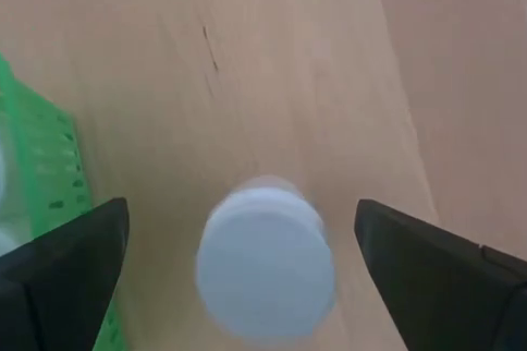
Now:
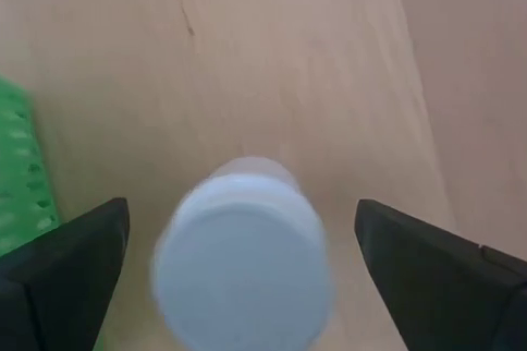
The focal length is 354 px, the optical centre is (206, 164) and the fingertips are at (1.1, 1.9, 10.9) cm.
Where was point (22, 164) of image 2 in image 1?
[70, 178]
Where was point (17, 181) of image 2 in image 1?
[67, 193]
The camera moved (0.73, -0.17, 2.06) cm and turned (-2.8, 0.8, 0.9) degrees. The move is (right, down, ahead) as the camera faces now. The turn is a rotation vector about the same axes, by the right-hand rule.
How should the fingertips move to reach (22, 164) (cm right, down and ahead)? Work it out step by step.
Match in image 1: (70, 178)
Lens distortion: small
With the camera's turn undone = (70, 178) rotated by (2.8, -0.8, -0.9) degrees = (65, 163)
Disparity in x = 65 - 22 = 43 px
Pixels from centre = 65 - 206 = -141 px
Depth = (focal length × move right - pixels from centre × move ahead) / disparity = (354 × 0.73 - (-141) × 2.06) / 43 = (258.42 - (-290.46)) / 43 = 548.88 / 43 = 12.8 cm
Right of the camera = (x - centre x) × depth / focal length = (22 - 206) × 12.8 / 354 = -6.7 cm
Down from the camera = (y - centre y) × depth / focal length = (164 - 164) × 12.8 / 354 = 0.0 cm
From the fingertips = (right, down, depth) - fingertips = (-6.7, 0.0, 12.8) - (1.1, 1.9, 10.9) = (-7.8, -1.9, 1.9) cm
Between the fingers? no
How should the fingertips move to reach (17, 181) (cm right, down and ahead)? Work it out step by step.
Match in image 1: (67, 193)
Lens distortion: small
With the camera's turn undone = (67, 193) rotated by (2.8, -0.8, -0.9) degrees = (62, 178)
Disparity in x = 62 - 17 = 45 px
Pixels from centre = 62 - 206 = -144 px
Depth = (focal length × move right - pixels from centre × move ahead) / disparity = (354 × 0.73 - (-144) × 2.06) / 45 = (258.42 - (-296.64)) / 45 = 555.06 / 45 = 12.3 cm
Right of the camera = (x - centre x) × depth / focal length = (17 - 206) × 12.3 / 354 = -6.6 cm
Down from the camera = (y - centre y) × depth / focal length = (181 - 164) × 12.3 / 354 = 0.6 cm
From the fingertips = (right, down, depth) - fingertips = (-6.6, 0.6, 12.3) - (1.1, 1.9, 10.9) = (-7.7, -1.3, 1.4) cm
Between the fingers? no
